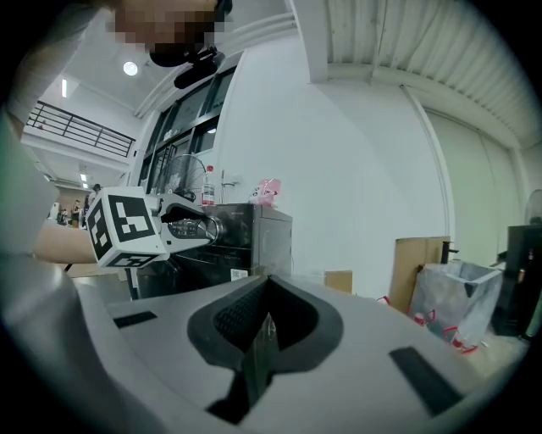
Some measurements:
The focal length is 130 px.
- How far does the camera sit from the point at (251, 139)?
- Approx. 1.14 m.
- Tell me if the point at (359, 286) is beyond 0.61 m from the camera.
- Yes.
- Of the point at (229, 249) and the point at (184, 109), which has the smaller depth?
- The point at (229, 249).
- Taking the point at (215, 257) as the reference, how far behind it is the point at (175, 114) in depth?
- Approx. 2.33 m.
